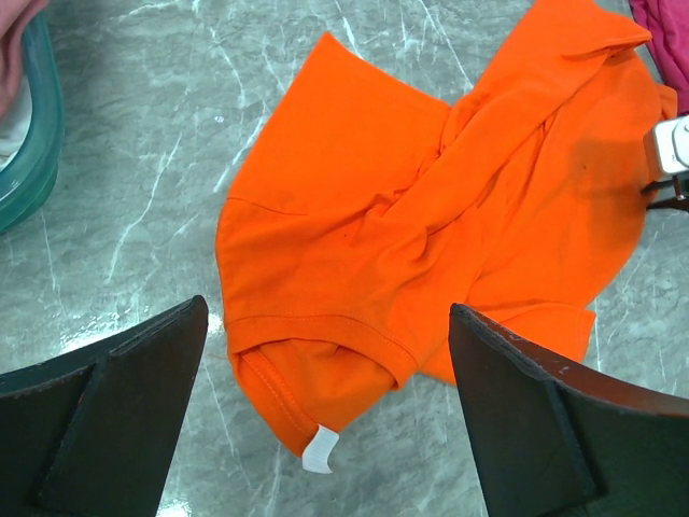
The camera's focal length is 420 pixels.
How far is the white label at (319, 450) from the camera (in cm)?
26.5
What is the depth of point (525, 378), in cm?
8.6
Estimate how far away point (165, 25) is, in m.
0.365
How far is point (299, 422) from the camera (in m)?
0.281
